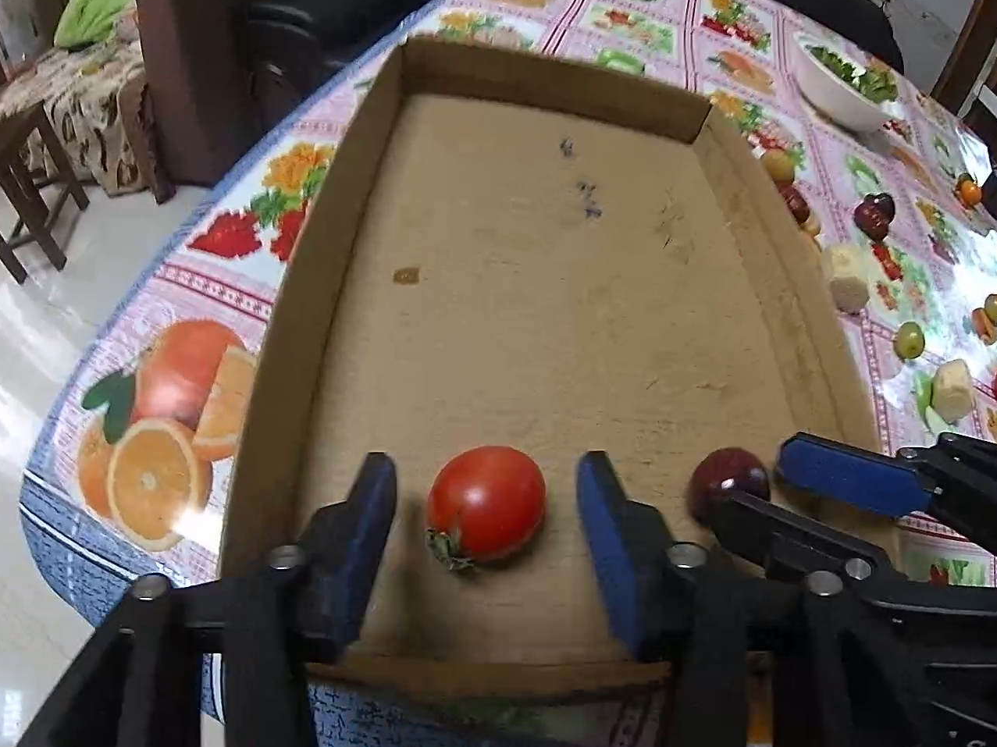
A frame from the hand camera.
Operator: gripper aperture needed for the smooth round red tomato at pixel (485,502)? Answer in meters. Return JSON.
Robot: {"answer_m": 0.03}
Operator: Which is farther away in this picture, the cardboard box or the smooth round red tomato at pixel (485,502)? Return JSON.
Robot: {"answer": "cardboard box"}
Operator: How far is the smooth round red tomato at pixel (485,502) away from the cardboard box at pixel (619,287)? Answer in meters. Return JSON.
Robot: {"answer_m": 0.12}
